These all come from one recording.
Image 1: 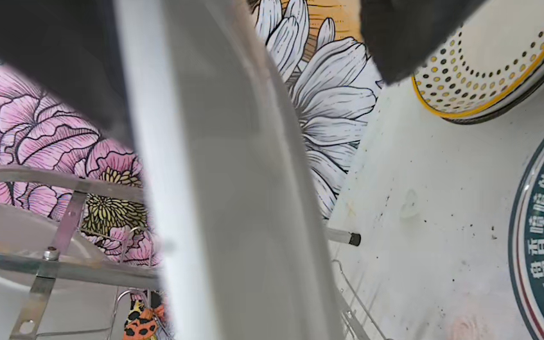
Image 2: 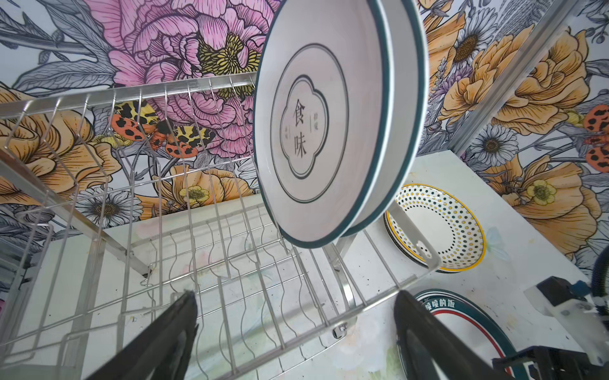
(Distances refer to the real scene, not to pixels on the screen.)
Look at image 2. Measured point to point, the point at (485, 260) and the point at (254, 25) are 64.8 cm apart.
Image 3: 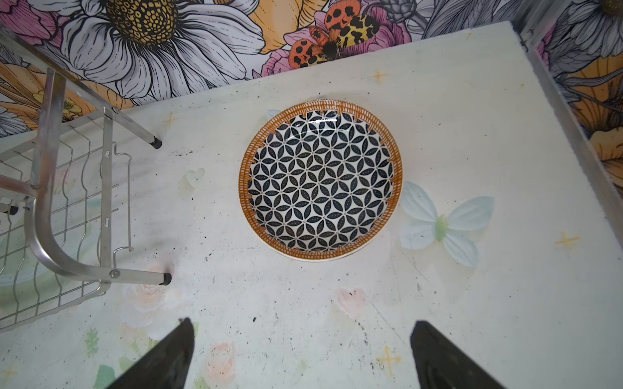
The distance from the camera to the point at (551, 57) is 38.0 cm.
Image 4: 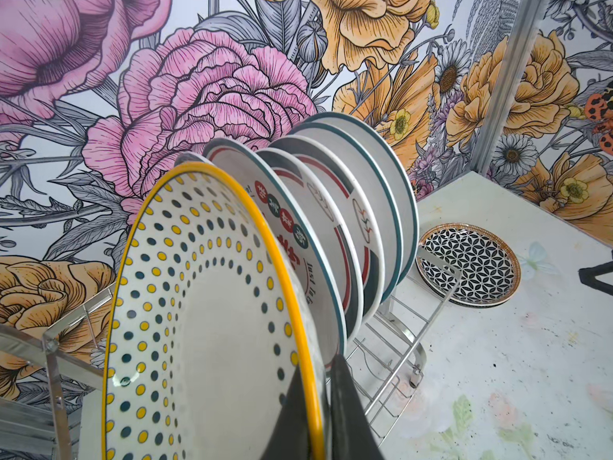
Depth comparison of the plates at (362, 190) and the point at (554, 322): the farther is the point at (554, 322).
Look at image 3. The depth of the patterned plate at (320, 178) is 30.7 cm.
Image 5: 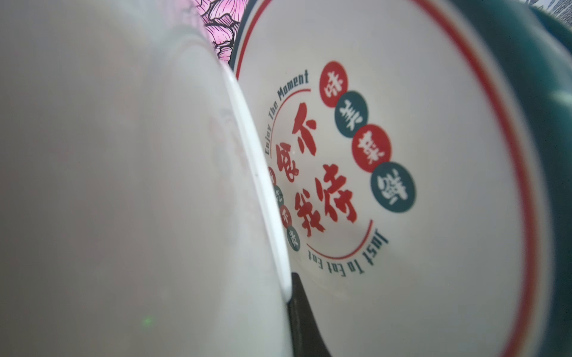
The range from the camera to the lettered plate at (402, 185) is 6.9 cm.
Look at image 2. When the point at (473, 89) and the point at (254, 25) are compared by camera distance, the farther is the point at (473, 89).
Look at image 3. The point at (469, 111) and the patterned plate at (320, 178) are 22.7 cm apart.
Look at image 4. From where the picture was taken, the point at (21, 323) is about 42.3 cm away.
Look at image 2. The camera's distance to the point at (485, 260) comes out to 49.0 cm.
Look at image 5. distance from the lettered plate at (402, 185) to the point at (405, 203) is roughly 0.6 cm
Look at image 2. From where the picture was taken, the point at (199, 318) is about 37.9 cm away.
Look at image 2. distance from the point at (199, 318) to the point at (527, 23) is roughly 90.6 cm
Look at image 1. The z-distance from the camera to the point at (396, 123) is 55.0 cm.
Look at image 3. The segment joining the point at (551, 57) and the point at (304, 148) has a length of 41.4 cm.
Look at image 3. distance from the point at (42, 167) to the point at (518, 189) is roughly 51.5 cm
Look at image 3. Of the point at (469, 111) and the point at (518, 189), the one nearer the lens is the point at (518, 189).
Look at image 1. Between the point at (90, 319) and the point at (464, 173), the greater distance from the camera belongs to the point at (464, 173).
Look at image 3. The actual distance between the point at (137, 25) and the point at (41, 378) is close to 49.4 cm.
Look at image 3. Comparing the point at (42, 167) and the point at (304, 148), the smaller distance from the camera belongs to the point at (42, 167).
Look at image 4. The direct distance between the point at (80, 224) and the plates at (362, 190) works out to 40.1 cm.
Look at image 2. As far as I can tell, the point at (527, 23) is 48.9 cm from the camera.
